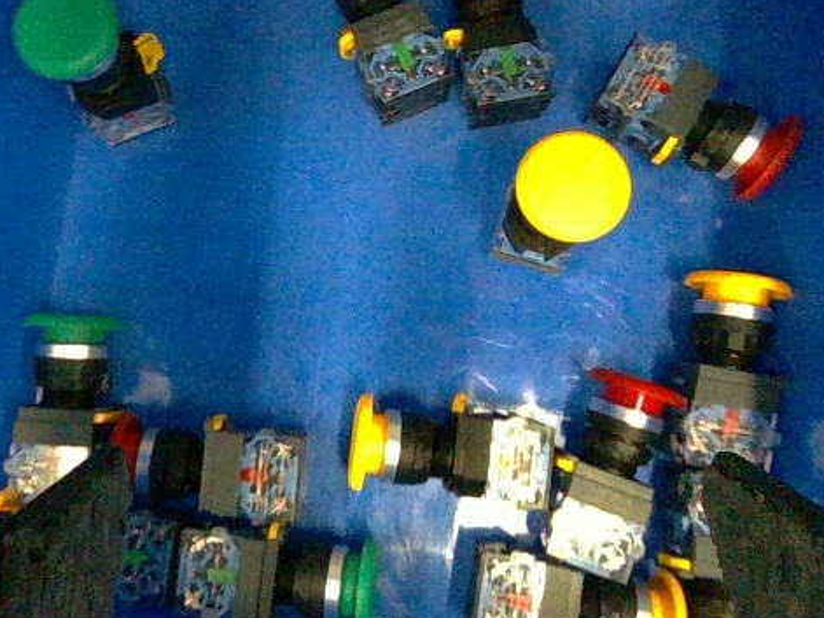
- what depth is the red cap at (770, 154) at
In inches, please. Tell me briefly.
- Estimated at 10.6 inches.
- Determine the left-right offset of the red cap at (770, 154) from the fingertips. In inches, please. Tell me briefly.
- Estimate: 6.1 inches to the right.
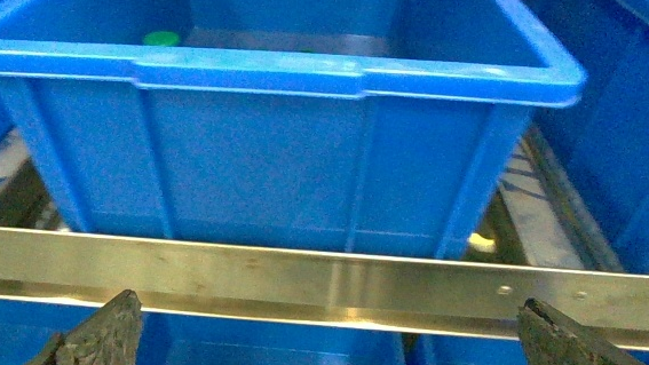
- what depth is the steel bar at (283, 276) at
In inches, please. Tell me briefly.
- Estimated at 12.2 inches.
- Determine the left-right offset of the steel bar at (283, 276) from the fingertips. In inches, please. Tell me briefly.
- Estimate: 0.3 inches to the left.
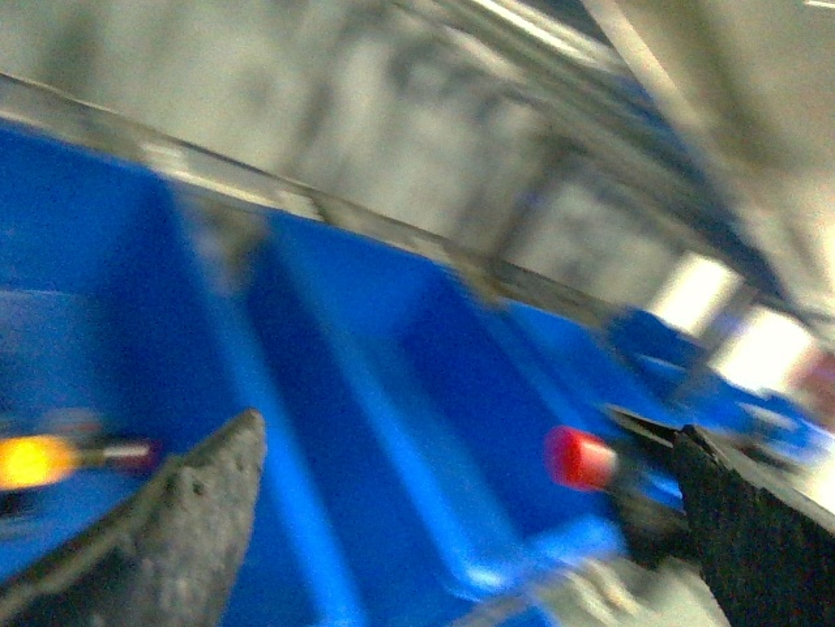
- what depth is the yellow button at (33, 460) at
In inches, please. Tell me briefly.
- Estimated at 13.7 inches.
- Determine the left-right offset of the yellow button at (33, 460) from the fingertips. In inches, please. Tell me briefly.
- Estimate: 10.6 inches to the left.
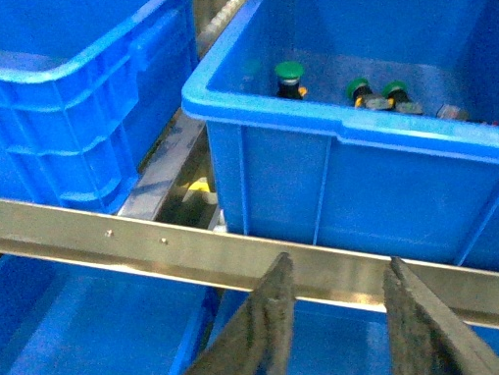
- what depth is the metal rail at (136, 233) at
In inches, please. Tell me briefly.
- Estimated at 14.0 inches.
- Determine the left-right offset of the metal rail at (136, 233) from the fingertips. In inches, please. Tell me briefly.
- Estimate: 6.3 inches to the left.
